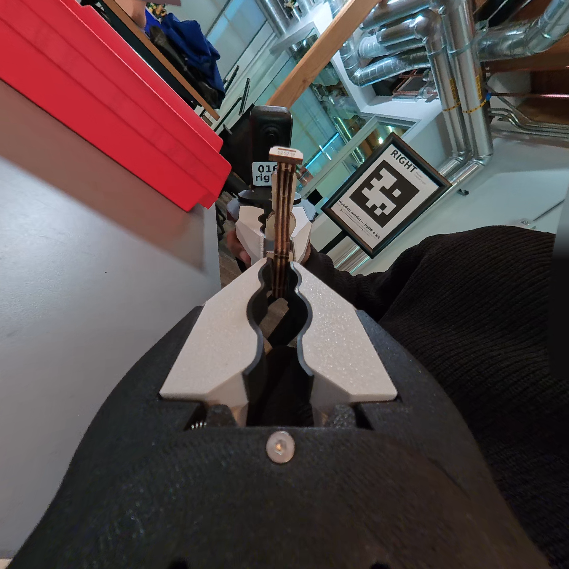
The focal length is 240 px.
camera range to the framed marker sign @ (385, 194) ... 0.77 metres.
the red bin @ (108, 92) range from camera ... 0.27 metres.
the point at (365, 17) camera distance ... 2.17 metres.
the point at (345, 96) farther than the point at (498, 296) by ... 4.00 metres.
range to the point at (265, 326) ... 1.47 metres.
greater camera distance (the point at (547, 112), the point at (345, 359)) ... The point at (547, 112).
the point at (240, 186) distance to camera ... 2.17 metres.
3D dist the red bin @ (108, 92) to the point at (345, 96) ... 5.22 metres.
